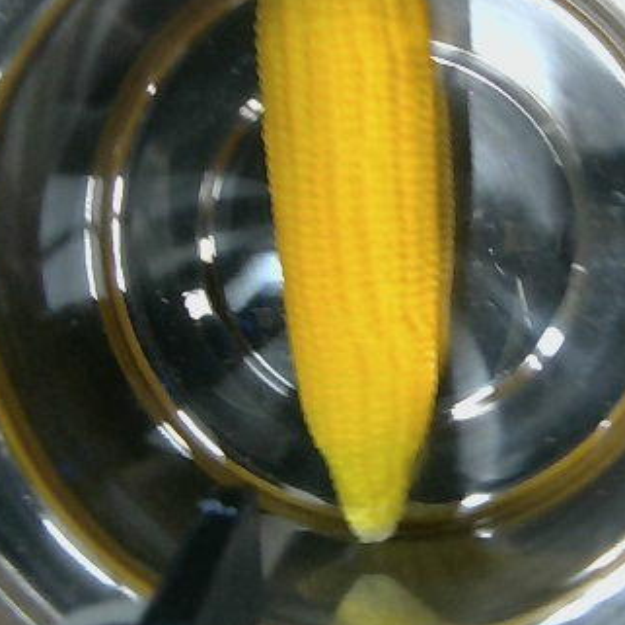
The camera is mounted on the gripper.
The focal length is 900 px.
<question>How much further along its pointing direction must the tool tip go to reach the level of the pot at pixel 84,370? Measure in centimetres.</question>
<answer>11.3 centimetres</answer>
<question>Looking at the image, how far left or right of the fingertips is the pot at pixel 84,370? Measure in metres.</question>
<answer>0.123 metres to the left</answer>
